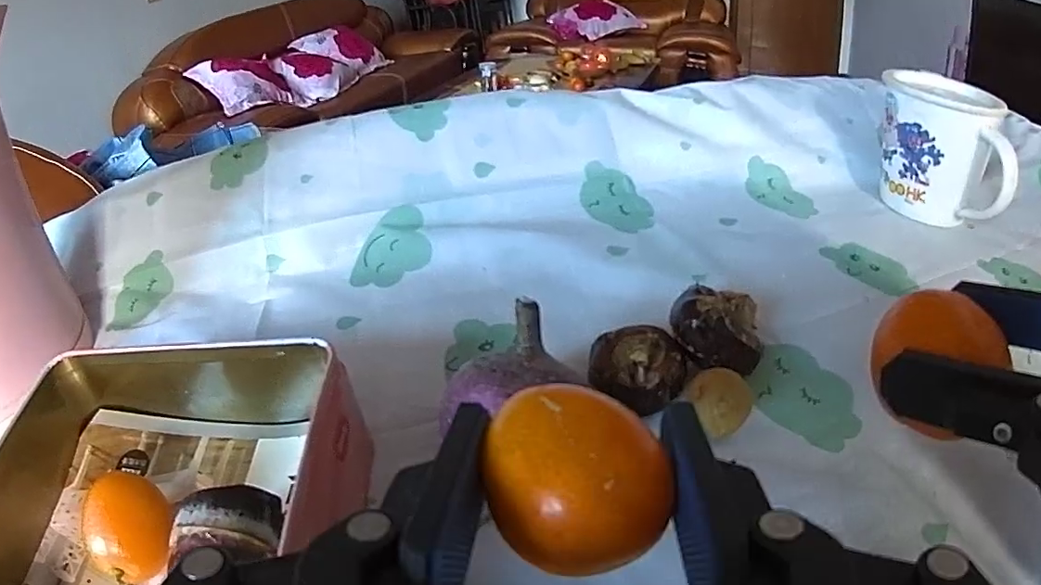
Would the robot find the smooth orange fruit at (578, 480) too wide for its fingers, which open to 0.015m? Answer yes or no.
Answer: Yes.
left or right: which way does the purple turnip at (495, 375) go to reach the small orange at (124, 514)?
Answer: Left.
In the photo, is the small orange at (124, 514) right or left of the smooth orange fruit at (578, 480)?
Answer: Left.
Destination is the purple turnip. Moving the smooth orange fruit at (578, 480) there: closer to the camera or farther from the camera?
Answer: Farther.
The small orange at (124, 514) is the goal: which vertical direction on screen gets the purple turnip there?
Answer: Down.
